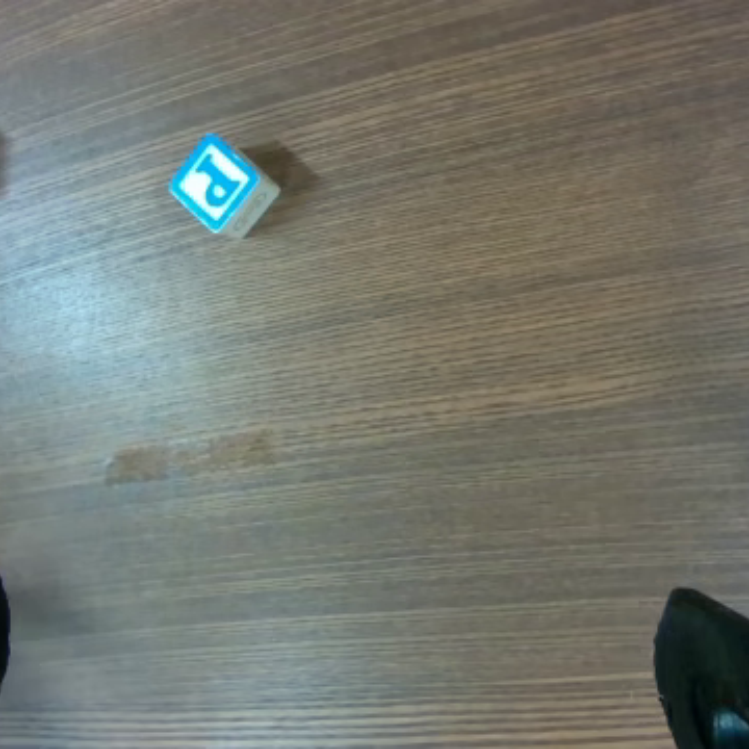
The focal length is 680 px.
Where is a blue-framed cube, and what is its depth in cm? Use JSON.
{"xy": [221, 186], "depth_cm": 27.3}
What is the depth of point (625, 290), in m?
0.271
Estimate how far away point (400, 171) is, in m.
0.286
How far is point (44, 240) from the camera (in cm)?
32.7
